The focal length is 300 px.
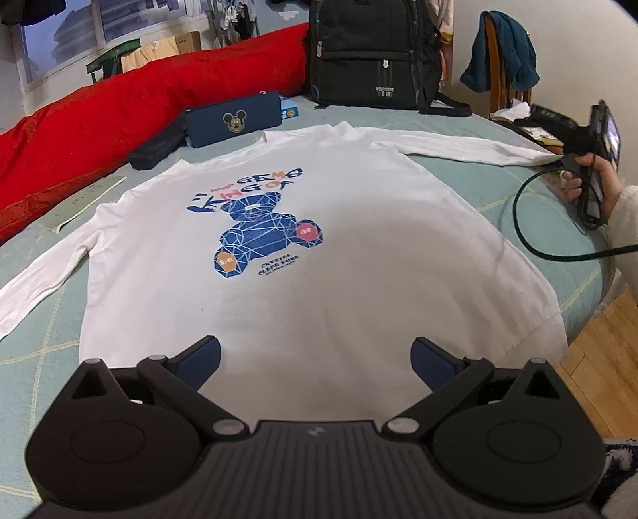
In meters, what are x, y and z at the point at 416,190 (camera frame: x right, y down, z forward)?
(0.114, -0.090, 0.316)

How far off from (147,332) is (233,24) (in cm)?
185.6

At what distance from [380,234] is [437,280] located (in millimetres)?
71

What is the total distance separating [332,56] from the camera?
60.0cm

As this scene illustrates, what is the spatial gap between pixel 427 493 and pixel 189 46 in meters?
2.059

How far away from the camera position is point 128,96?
1.800ft

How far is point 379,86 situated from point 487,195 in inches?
17.90

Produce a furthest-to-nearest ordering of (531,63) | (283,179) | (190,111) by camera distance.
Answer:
(531,63) > (190,111) > (283,179)

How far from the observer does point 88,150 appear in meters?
0.483

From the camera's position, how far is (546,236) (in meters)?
0.264

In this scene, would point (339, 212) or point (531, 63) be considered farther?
point (531, 63)

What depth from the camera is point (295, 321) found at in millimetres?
208

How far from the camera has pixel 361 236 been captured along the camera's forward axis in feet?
0.881

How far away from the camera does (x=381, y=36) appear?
0.535 metres

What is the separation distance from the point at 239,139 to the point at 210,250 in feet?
1.171

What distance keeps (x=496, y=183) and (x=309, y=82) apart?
2.034 ft

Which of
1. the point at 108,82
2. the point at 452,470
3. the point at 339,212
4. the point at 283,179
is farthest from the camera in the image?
the point at 108,82

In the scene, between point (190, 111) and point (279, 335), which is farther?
point (190, 111)

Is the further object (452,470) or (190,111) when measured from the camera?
(190,111)

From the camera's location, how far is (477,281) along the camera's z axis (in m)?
0.221

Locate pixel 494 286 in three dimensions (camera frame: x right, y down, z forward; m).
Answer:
(0.148, 0.014, 0.216)

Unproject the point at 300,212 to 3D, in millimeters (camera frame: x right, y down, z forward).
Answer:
(-17, -58, 302)

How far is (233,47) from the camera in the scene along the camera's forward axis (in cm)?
78.7
